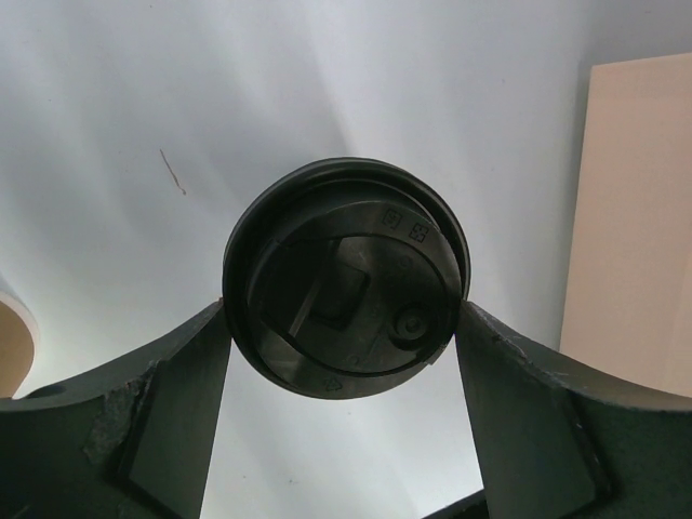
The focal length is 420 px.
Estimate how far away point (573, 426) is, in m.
0.071
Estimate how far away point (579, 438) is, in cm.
7.0
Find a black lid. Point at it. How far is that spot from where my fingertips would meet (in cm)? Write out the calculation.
Where the fingertips would meet: at (344, 313), depth ≈ 14.9 cm
Black lid: at (347, 258), depth ≈ 12.7 cm
Forward = object depth - fingertip depth = 12.7 - 14.9 = -2.2 cm
Right of the fingertips ≈ 0.1 cm
Down from the fingertips ≈ -1.9 cm
Straight-line distance = √(forward² + right² + down²) = √((-2.2)² + 0.1² + (-1.9)²) = 2.9 cm
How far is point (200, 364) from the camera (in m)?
0.114
